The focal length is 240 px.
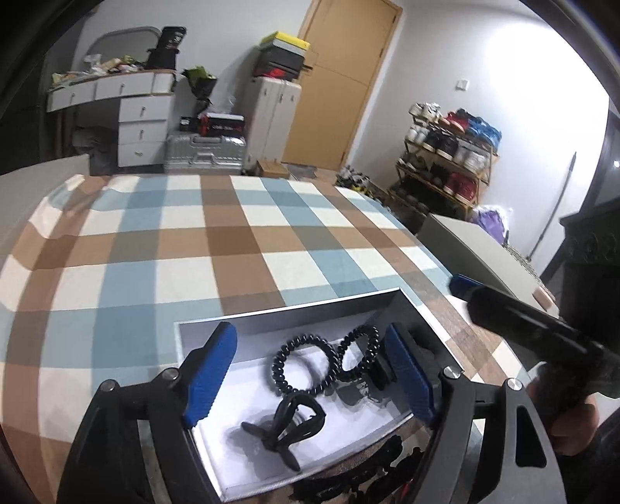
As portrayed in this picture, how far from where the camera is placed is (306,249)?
1.070 feet

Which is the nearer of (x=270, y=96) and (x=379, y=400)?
(x=379, y=400)

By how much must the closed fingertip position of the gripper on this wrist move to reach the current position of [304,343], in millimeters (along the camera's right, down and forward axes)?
(-4, 26, 50)

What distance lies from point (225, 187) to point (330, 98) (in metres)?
2.045

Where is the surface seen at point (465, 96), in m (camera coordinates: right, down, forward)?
(1.183, -1.289, 1.188)

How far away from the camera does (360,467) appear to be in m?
0.120

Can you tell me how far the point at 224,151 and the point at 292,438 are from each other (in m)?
1.379

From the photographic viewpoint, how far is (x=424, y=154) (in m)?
1.513

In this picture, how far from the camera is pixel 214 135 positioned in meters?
1.107

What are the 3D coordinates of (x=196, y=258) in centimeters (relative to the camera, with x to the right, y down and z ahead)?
(-12.9, -0.8, 24.8)

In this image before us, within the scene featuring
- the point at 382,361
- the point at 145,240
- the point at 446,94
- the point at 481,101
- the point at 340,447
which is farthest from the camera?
the point at 446,94

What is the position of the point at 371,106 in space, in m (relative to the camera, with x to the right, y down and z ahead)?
(0.625, -1.647, 2.017)

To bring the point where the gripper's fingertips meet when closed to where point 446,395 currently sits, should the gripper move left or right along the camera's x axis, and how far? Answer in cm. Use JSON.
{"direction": "right", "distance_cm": 4.5}

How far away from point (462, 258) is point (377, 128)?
2.113m

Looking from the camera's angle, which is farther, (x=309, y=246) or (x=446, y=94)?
(x=446, y=94)

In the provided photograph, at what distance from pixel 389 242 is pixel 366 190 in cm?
142.6

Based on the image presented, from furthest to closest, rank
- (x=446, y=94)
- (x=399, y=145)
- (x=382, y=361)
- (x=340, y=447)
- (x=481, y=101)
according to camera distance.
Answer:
1. (x=399, y=145)
2. (x=446, y=94)
3. (x=481, y=101)
4. (x=382, y=361)
5. (x=340, y=447)

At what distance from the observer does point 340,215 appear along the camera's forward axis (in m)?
0.447

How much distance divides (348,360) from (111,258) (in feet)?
0.913

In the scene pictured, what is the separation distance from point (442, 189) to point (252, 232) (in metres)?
1.418

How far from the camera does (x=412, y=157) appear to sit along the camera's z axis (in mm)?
1490

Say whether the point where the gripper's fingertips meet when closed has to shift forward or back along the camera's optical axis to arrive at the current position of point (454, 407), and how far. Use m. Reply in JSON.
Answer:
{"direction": "back", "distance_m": 0.078}

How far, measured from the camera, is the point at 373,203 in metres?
0.570

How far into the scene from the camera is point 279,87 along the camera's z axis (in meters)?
1.199

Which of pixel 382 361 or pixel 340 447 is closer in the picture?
pixel 340 447

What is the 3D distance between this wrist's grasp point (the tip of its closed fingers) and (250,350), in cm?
6.2

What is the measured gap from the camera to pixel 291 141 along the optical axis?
6.614 feet
